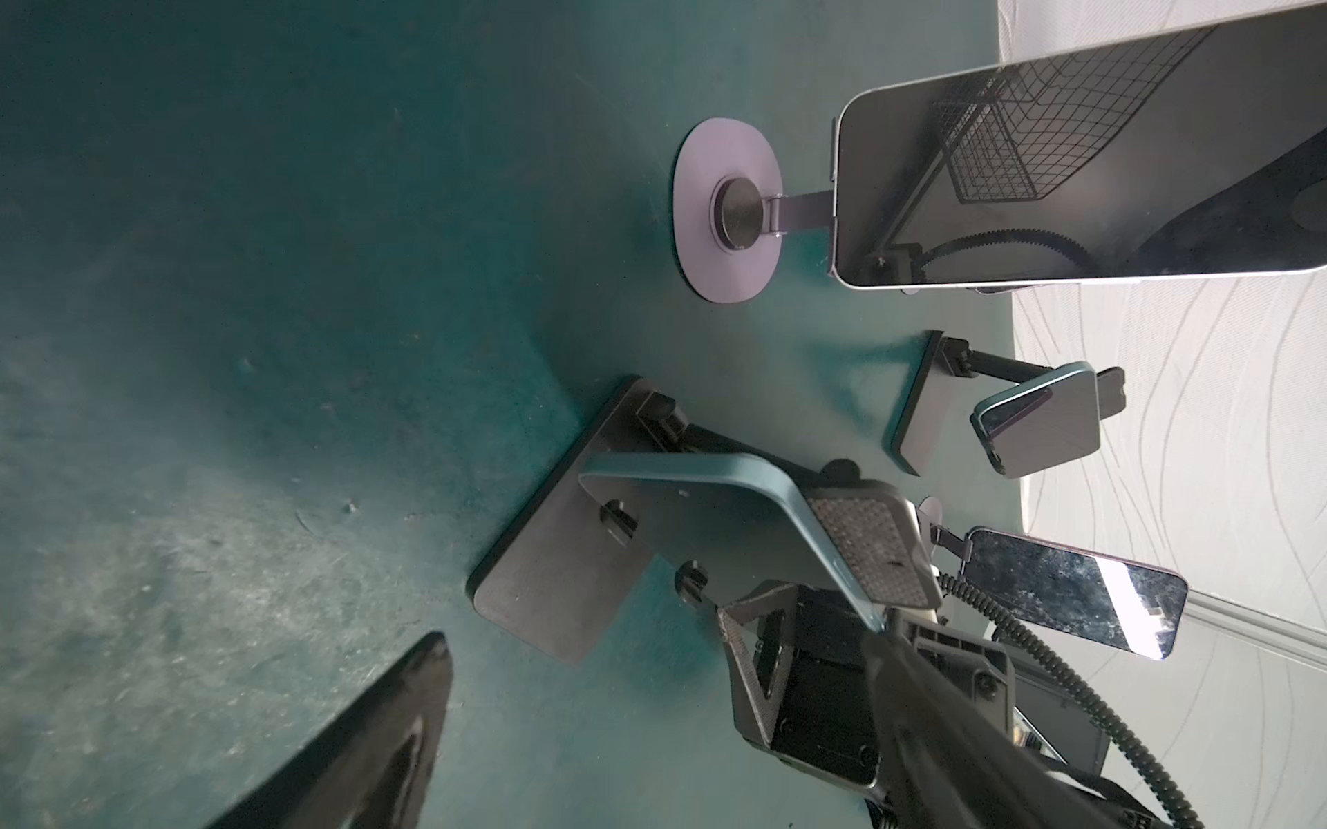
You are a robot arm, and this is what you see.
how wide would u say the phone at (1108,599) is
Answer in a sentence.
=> Width-wise, the phone at (1108,599) comes in at 0.069 metres.
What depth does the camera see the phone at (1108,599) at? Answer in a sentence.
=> As far as I can tell, the phone at (1108,599) is 0.383 metres from the camera.
